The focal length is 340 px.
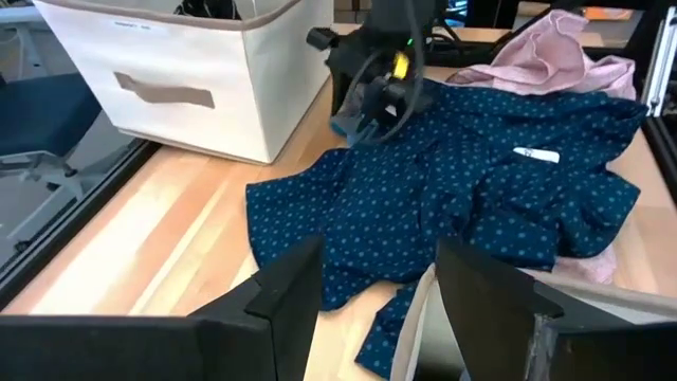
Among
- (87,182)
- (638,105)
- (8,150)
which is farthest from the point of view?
(87,182)

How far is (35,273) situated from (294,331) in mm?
494

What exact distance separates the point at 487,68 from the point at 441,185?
23.5 cm

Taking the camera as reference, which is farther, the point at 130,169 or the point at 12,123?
the point at 12,123

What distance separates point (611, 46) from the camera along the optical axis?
0.628 meters

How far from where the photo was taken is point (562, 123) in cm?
41.4

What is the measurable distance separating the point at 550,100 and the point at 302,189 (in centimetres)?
33.1

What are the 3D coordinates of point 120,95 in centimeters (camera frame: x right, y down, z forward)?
(-32.2, -14.3, 49.3)

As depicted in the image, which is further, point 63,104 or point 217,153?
point 63,104

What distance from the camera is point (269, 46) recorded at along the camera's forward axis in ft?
1.304

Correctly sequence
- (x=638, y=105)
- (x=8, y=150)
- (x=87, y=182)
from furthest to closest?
1. (x=87, y=182)
2. (x=8, y=150)
3. (x=638, y=105)

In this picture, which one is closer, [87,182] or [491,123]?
[491,123]

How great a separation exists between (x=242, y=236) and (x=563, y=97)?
0.429m

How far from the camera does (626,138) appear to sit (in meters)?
0.402

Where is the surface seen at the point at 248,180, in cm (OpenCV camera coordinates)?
(-13.5, -2.0, 49.6)

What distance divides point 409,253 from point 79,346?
1.107 ft

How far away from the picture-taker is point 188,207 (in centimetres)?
46.7

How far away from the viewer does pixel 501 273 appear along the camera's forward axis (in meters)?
0.076

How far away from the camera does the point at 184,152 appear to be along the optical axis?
1.804 feet

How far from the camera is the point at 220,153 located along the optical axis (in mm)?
525

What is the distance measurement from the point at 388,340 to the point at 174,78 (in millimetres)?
402

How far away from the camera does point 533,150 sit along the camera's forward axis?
403 millimetres

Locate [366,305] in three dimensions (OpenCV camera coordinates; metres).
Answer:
(0.026, 0.115, 0.354)
